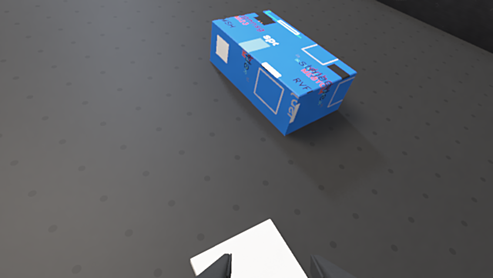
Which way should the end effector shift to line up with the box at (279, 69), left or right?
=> right
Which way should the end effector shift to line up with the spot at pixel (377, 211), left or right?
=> right
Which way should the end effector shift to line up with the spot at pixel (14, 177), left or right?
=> left
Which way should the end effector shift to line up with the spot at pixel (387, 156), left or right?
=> right
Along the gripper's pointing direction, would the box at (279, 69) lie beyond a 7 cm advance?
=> yes
